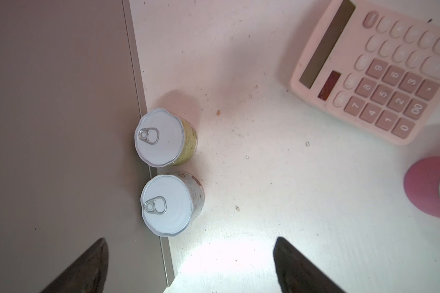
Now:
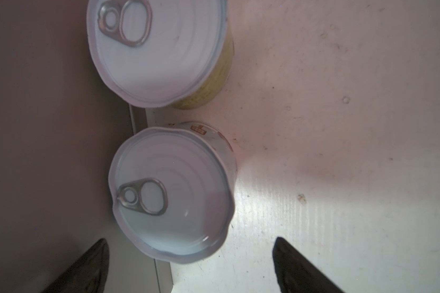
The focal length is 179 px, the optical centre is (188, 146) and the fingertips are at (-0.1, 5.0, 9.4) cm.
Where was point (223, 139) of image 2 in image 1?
[194, 179]
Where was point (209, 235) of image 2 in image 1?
[183, 221]
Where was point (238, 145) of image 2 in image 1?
[203, 182]
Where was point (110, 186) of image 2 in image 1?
[141, 202]
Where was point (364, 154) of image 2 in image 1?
[260, 182]
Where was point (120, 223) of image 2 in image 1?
[144, 219]
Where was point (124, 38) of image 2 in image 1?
[148, 141]
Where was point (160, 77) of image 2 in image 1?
[162, 155]
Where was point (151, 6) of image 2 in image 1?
[159, 131]
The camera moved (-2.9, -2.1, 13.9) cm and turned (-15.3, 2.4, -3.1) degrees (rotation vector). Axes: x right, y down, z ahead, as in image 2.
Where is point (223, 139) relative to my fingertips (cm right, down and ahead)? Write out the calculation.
Same point in image 1: (194, 179)
Lens distortion: small
Without the rotation = (194, 179) rotated by (15.3, -2.4, 3.1) degrees = (186, 131)
Disparity in x = 186 - 223 = -37 px
Pixels from centre = 186 - 188 = -2 px
Depth = (focal length * move right - pixels from centre * move ahead) / disparity = (179 * (-2.9) - (-2) * 13.9) / (-37) = (-519.1 - (-27.8)) / (-37) = -491.3 / (-37) = 13.3 cm
Right of the camera = (x - centre x) * depth / focal length = (223 - 188) * 13.3 / 179 = 2.6 cm
Down from the camera = (y - centre y) * depth / focal length = (139 - 146) * 13.3 / 179 = -0.5 cm
Offset = (right, down, depth) - fingertips = (2.6, -0.5, 13.3) - (-0.1, 5.0, 9.4) = (2.7, -5.5, 3.9) cm
Between the fingers? no
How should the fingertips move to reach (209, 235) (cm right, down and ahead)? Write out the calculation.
Same point in image 1: (183, 221)
Lens distortion: small
Without the rotation = (183, 221) rotated by (15.3, -2.4, 3.1) degrees = (174, 169)
Disparity in y = 169 - 235 = -66 px
Pixels from centre = 169 - 146 = 23 px
Depth = (focal length * move down - pixels from centre * move ahead) / disparity = (179 * (-2.1) - 23 * 13.9) / (-66) = (-375.9 - 319.7) / (-66) = -695.6 / (-66) = 10.5 cm
Right of the camera ~ 1.2 cm
Down from the camera ~ 4.9 cm
Offset = (right, down, depth) - fingertips = (1.2, 4.9, 10.5) - (-0.1, 5.0, 9.4) = (1.3, -0.1, 1.1) cm
Between the fingers? maybe
